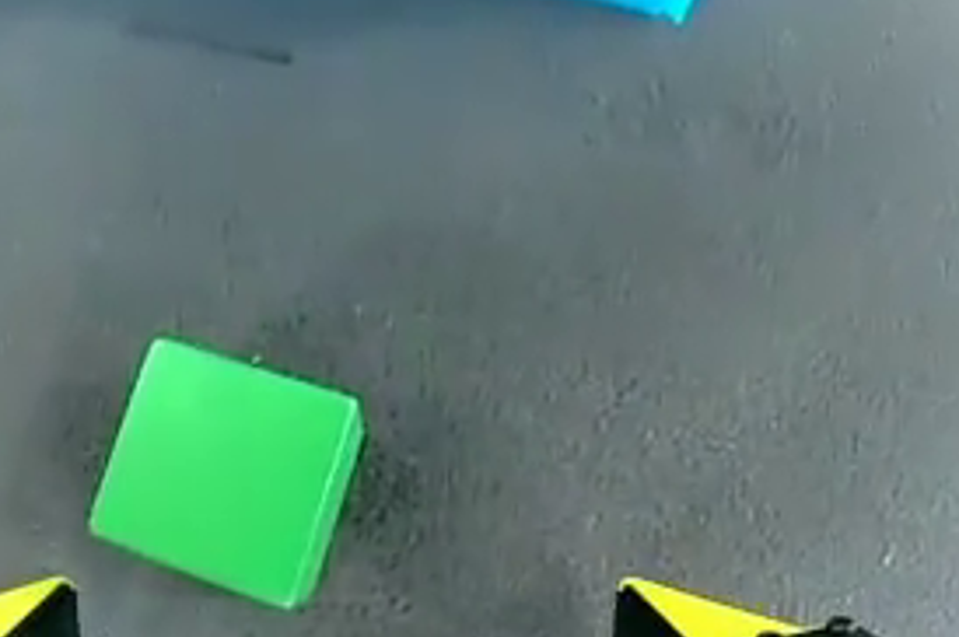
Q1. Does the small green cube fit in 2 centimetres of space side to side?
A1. no

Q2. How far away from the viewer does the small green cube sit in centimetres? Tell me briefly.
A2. From the lens, the small green cube is about 9.2 centimetres away.

